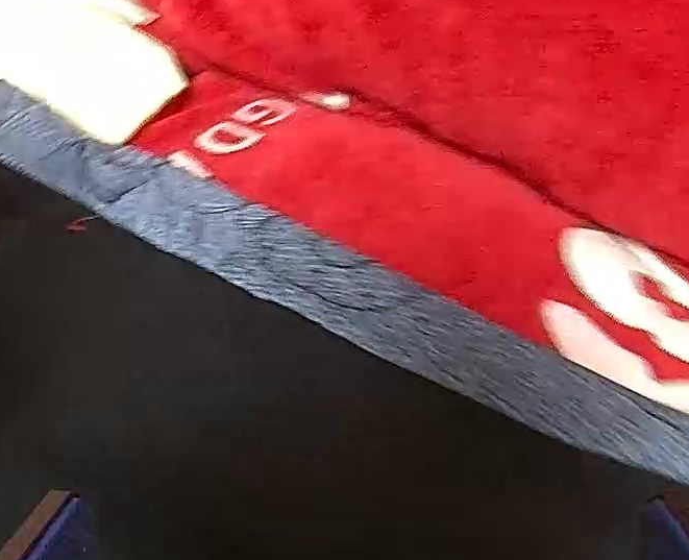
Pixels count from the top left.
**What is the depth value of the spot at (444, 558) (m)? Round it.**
0.21

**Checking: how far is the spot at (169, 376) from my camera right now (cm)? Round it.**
25

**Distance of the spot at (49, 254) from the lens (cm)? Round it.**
28

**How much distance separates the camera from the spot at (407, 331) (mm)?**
269

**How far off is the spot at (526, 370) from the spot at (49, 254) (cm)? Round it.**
22

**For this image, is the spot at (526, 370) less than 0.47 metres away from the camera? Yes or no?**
Yes.

